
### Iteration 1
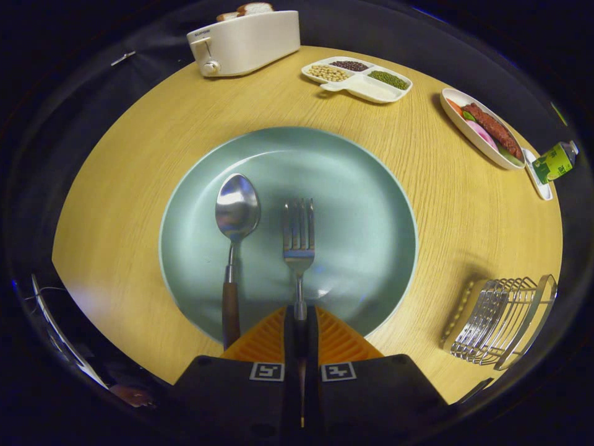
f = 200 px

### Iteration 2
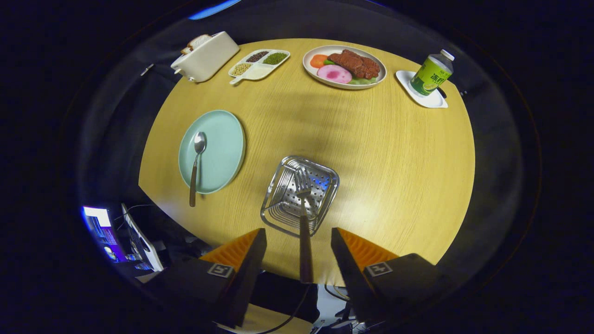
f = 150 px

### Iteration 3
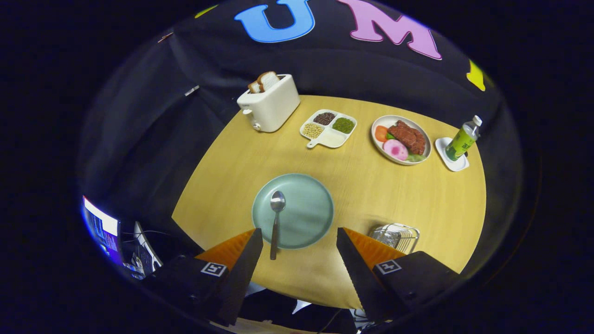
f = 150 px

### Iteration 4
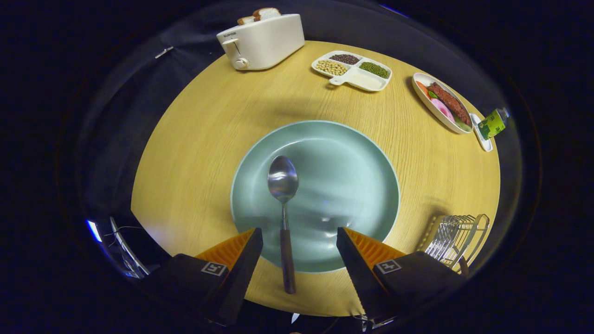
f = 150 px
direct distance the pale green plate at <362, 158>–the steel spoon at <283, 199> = 12 centimeters
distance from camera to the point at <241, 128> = 23 centimeters
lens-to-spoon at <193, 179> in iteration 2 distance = 28 centimeters
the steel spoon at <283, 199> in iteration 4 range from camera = 19 centimeters
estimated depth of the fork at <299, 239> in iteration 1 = 16 centimeters
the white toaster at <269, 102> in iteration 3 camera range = 42 centimeters
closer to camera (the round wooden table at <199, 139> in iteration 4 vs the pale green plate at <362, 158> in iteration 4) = The pale green plate
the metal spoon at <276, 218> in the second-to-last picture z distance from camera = 35 centimeters
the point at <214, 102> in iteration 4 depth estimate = 26 centimeters
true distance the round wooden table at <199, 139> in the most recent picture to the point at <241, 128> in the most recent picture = 9 centimeters
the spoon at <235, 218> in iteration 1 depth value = 16 centimeters
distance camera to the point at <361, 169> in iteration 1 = 17 centimeters
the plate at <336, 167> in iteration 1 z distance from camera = 17 centimeters
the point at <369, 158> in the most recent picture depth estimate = 18 centimeters
